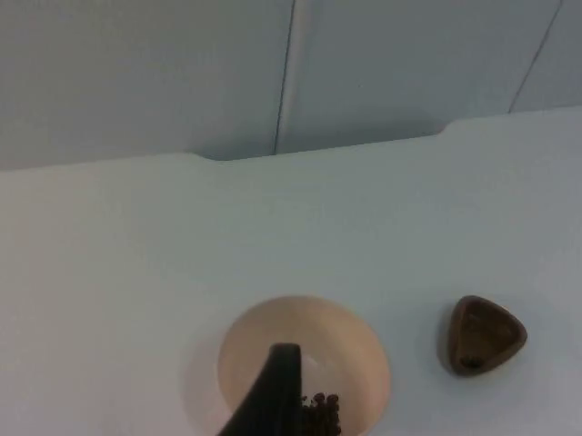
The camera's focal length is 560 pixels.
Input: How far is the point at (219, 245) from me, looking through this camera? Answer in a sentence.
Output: The range from the camera to the point at (219, 245) is 63.0 centimetres.
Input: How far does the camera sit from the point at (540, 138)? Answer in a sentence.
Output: Seen from the camera, the point at (540, 138) lies at a depth of 87.3 centimetres.
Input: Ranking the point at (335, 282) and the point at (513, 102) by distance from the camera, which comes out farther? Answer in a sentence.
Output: Comparing the point at (513, 102) and the point at (335, 282), the more distant object is the point at (513, 102).
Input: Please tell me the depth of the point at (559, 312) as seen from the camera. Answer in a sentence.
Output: The camera sees the point at (559, 312) at a depth of 62.8 centimetres.
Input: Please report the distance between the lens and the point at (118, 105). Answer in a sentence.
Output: From the lens, the point at (118, 105) is about 64.6 centimetres away.
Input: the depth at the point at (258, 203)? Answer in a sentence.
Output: The camera sees the point at (258, 203) at a depth of 68.8 centimetres.
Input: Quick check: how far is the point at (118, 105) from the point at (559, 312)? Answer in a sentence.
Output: In the real scene, the point at (118, 105) and the point at (559, 312) are separated by 55.1 centimetres, point to point.
